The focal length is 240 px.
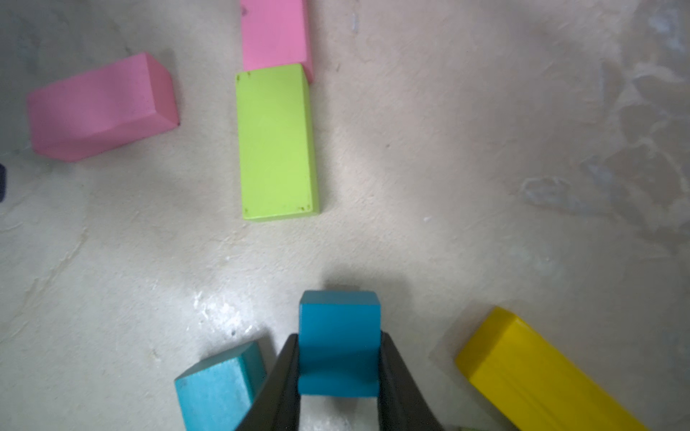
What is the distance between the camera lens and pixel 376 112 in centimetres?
11.5

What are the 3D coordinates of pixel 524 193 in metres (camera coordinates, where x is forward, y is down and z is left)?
(0.107, -0.008, -0.081)

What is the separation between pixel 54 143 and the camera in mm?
110

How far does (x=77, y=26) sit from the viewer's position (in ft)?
0.433

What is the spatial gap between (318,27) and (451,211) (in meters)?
0.106

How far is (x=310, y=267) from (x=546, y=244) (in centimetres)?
10.3

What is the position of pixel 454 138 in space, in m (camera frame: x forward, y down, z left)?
(0.111, -0.032, -0.052)

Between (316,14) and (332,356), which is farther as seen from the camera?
(316,14)

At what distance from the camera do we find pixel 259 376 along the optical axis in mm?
102

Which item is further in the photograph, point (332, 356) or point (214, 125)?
point (214, 125)

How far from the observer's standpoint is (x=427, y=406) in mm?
62

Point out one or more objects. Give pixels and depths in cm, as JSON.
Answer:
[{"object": "small teal block", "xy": [338, 313], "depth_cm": 8.6}, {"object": "lime block", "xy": [276, 141], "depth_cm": 10.1}, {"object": "yellow block", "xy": [529, 369], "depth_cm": 8.8}]

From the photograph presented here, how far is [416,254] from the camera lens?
0.352ft

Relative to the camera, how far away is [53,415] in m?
0.112

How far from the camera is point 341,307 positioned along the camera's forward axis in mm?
86

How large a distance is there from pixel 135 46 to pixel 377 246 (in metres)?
0.160

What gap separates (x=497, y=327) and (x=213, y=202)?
0.132 m
